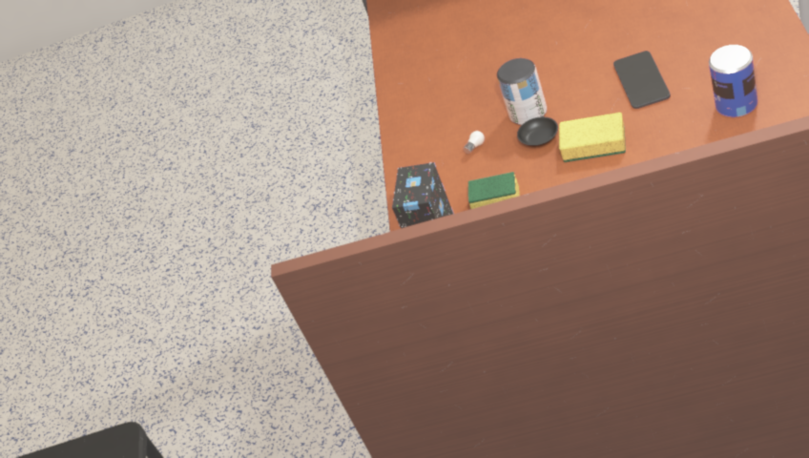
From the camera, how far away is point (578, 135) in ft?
7.09

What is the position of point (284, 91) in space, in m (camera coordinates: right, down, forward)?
(-0.407, -0.468, 4.063)

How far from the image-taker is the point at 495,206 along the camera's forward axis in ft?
4.35

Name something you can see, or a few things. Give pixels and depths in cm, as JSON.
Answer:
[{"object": "can", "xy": [521, 90], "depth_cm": 221.9}]

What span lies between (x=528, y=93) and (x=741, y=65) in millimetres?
391

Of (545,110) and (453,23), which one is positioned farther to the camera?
(453,23)

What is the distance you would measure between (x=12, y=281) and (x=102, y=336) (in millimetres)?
492

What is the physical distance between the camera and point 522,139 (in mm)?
2238

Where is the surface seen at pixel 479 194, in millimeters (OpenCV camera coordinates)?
(133, -62, 2127)

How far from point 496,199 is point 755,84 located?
49.6cm

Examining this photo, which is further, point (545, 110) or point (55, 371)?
point (55, 371)

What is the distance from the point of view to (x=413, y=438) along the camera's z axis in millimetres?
1581

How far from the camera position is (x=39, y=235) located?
12.818 feet

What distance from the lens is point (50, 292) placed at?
12.090 ft

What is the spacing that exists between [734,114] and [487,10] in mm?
675

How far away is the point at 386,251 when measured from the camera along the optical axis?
4.402 feet

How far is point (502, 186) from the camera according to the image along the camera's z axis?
2.12m

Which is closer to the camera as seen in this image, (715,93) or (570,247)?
(570,247)
